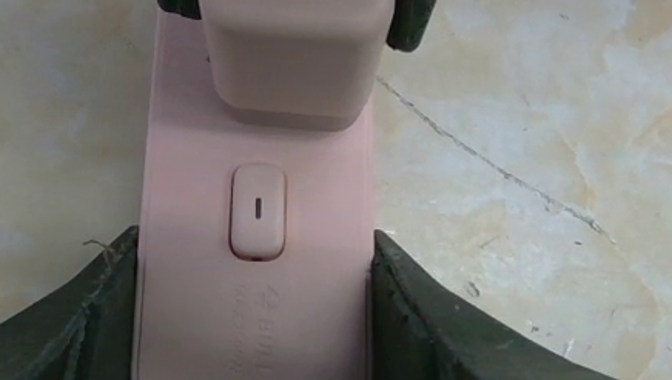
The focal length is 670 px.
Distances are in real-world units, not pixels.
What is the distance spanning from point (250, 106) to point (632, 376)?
0.108 m

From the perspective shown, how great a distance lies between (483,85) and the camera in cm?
18.1

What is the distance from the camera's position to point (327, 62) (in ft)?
0.312

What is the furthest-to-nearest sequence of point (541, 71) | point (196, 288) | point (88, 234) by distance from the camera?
point (541, 71) → point (88, 234) → point (196, 288)

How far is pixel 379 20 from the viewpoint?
8.7cm

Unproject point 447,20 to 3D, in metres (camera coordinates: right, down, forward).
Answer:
(0.030, -0.047, 0.187)

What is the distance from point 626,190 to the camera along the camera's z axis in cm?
17.6

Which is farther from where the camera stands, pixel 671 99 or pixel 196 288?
pixel 671 99

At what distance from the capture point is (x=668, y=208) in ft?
0.578

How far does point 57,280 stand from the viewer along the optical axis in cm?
14.5

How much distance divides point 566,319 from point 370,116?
69mm

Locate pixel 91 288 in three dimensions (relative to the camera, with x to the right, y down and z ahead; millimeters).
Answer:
(-39, 16, 102)

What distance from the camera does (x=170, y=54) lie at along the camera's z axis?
133mm

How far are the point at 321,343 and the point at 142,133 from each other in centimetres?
7.4

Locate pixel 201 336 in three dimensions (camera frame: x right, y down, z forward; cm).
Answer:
(-2.4, 2.6, 11.6)

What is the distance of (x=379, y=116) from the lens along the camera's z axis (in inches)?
6.81

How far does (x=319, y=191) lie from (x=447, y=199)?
5.0 cm

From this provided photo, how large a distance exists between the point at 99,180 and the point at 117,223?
1.2 centimetres

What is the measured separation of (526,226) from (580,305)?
21 mm

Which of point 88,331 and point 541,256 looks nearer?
point 88,331

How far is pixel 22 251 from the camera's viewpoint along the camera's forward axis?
0.146 m

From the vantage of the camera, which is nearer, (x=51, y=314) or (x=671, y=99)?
(x=51, y=314)

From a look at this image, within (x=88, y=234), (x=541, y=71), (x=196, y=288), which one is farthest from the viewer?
(x=541, y=71)
